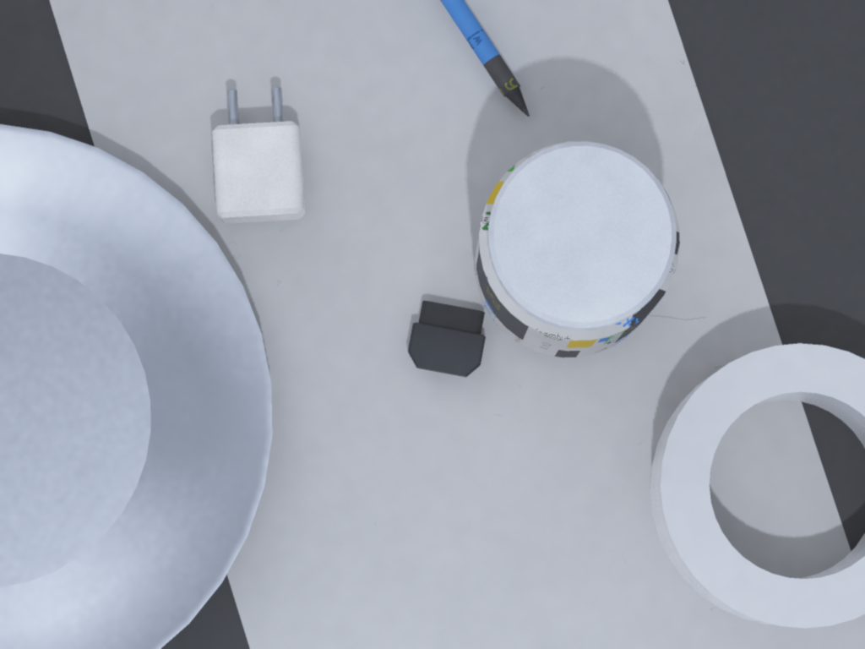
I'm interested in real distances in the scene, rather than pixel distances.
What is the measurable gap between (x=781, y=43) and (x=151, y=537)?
0.343m

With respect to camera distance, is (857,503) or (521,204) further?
(857,503)

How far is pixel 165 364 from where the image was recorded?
1.117m

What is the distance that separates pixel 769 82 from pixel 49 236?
316mm

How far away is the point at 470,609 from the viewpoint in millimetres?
1115

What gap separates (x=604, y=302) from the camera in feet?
3.349

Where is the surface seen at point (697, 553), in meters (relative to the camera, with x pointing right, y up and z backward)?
(0.107, -0.093, -1.070)

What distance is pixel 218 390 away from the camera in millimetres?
1109

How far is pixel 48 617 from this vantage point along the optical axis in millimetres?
1104

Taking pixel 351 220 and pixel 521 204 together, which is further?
pixel 351 220

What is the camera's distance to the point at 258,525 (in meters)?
1.117

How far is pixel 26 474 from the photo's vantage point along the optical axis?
1115mm

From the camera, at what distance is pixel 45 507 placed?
1.114m

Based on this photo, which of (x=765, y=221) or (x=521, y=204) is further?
(x=765, y=221)

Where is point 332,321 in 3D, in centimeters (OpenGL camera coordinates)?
(-4.3, 0.1, -112.6)

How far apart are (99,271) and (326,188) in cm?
10.3

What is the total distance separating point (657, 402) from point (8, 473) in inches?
10.89

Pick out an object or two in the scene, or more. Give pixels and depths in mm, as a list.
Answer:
- plug (258, 166): 1109 mm
